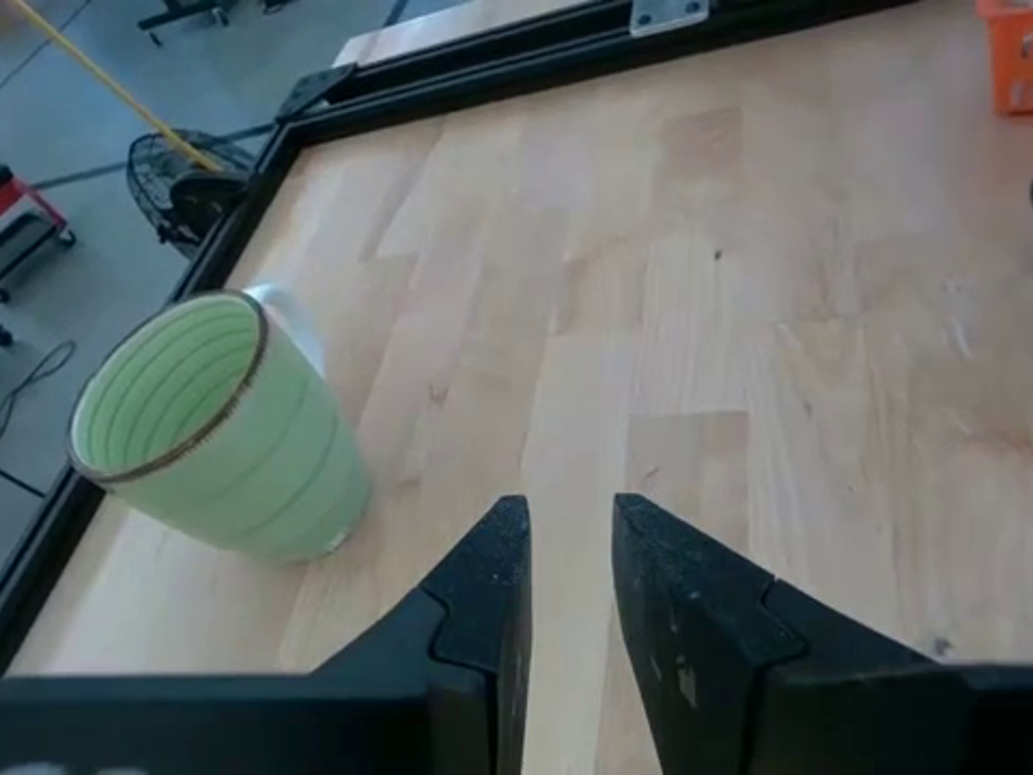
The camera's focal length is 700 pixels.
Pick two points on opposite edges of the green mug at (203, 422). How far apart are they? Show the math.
Real span ≈ 10.5 cm
Opposite edges: (164, 310), (250, 553)
Apparent span = √((250 - 164)² + (553 - 310)²) = 258 px
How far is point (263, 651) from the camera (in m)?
0.295
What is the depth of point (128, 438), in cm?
27.8
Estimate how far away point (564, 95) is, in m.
0.477
